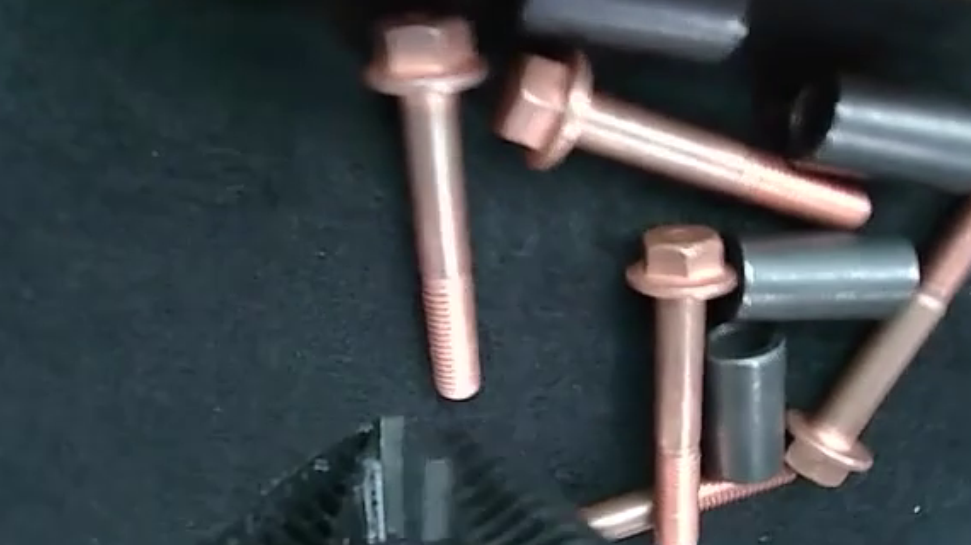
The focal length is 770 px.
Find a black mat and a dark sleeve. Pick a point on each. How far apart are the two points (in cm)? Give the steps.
Black mat: pixel (140, 280), depth ≈ 14.4 cm
Dark sleeve: pixel (746, 404), depth ≈ 15.4 cm
Offset in the image plane ≈ 11.9 cm
Depth offset = 15.4 − 14.4 = 1.0 cm
Total distance = √(offset in the image plane² + depth offset²) = √(11.9² + 1.0²) = 11.9 cm
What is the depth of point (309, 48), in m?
0.132
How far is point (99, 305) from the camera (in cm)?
14.6
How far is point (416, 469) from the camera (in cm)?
11.9
